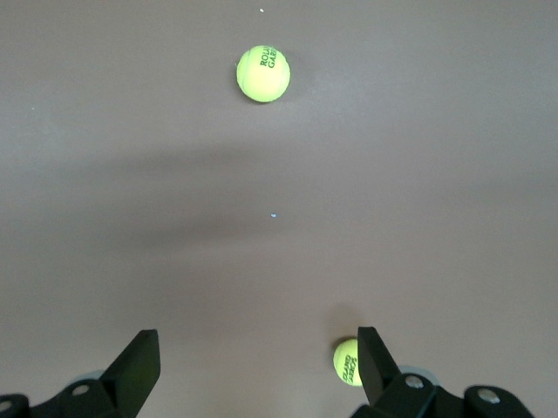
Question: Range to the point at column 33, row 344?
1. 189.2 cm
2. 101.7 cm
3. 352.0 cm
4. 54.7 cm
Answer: 4

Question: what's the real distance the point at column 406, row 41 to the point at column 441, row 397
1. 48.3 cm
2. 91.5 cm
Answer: 1

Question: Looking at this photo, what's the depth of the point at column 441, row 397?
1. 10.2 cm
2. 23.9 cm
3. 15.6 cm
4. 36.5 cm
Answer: 1

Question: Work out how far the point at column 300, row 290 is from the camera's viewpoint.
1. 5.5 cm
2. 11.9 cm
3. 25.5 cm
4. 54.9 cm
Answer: 4

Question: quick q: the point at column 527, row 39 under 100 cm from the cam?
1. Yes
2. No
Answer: 1

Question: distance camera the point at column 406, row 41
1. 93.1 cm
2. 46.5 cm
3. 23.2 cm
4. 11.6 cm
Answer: 2

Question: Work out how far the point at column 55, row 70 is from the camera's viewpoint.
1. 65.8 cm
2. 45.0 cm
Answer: 2

